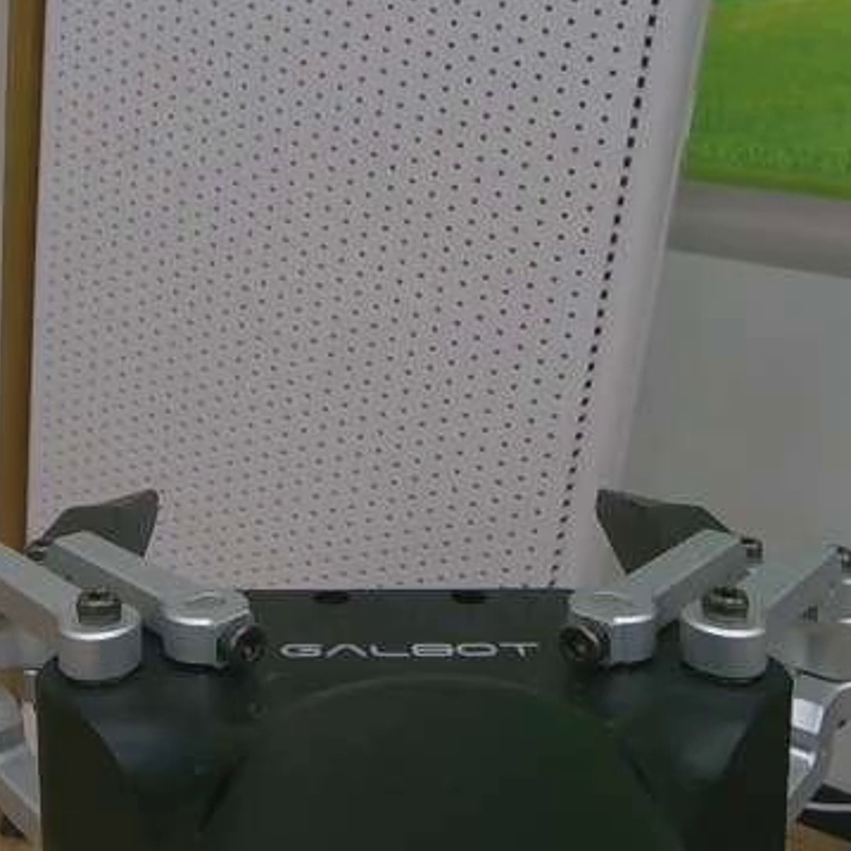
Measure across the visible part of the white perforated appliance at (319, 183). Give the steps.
Actual span ≈ 54.9 cm
Edge pixels: (42, 177), (672, 192)
Apparent span = sqrt((672 - 42)^2 + (192 - 177)^2) = 630 px
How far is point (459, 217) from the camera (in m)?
0.717
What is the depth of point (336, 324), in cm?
77.5
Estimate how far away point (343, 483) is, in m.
0.798
